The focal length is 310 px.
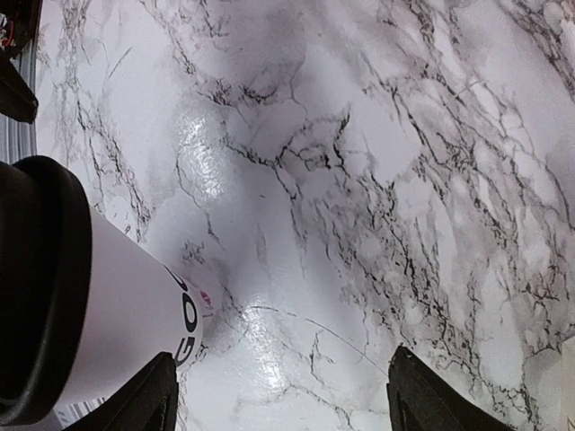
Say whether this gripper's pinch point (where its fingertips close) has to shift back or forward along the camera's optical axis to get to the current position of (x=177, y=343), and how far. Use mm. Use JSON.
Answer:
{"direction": "forward", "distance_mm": 31}

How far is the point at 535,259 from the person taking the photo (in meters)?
0.119

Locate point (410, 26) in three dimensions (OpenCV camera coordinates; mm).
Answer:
(69, -99, 134)

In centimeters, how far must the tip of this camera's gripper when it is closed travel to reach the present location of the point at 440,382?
5.0

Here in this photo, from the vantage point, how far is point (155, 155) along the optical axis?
177 millimetres

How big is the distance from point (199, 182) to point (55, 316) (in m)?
0.121

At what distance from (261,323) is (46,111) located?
259 mm

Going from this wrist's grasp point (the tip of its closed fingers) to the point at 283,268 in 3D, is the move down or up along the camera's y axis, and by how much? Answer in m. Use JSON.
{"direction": "up", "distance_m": 0.024}

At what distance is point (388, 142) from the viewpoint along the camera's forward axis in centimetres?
14.0

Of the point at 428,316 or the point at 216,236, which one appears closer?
the point at 428,316

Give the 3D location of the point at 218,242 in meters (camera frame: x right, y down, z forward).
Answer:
(-0.033, 0.016, 0.166)

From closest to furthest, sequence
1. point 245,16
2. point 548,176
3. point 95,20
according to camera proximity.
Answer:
point 548,176
point 245,16
point 95,20

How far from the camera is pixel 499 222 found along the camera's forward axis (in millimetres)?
125

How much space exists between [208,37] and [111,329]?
0.168 meters

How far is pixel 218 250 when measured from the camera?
166mm

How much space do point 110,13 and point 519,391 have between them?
391 millimetres

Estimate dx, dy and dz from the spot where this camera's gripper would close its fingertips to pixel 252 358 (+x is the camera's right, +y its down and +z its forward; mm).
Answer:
(-17, 30, 69)

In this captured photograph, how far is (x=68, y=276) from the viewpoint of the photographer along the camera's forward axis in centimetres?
6.0

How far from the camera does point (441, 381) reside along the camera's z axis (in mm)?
69

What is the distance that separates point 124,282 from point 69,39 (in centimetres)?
26.5

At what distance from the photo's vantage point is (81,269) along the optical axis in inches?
2.53

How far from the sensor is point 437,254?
0.442 feet

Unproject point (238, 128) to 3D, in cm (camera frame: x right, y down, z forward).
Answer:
(-2.2, -4.5, 16.1)

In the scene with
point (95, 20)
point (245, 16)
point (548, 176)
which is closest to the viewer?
point (548, 176)

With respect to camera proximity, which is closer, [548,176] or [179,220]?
[548,176]

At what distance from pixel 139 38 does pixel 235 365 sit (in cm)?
22.7

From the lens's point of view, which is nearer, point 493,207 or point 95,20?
point 493,207
